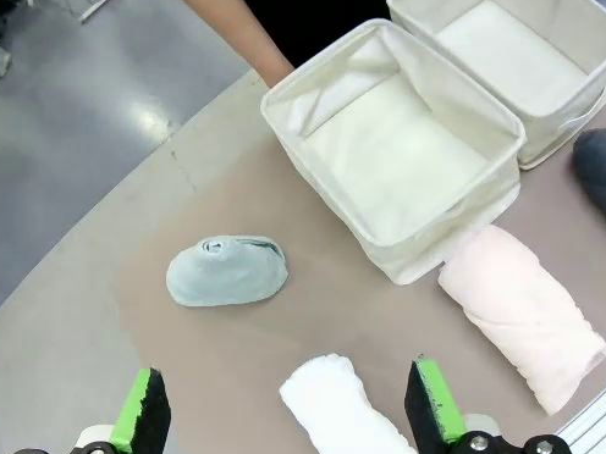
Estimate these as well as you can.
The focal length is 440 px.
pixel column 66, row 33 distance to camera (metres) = 2.839
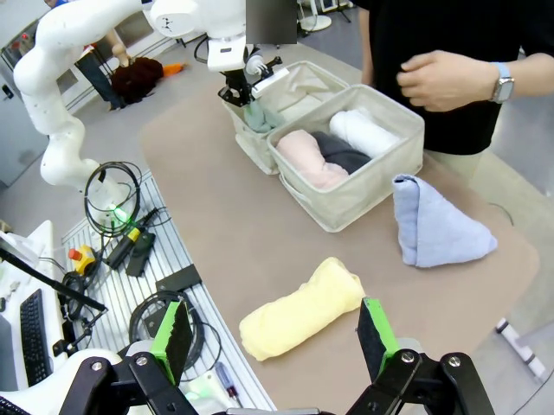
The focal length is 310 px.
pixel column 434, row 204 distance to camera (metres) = 0.462
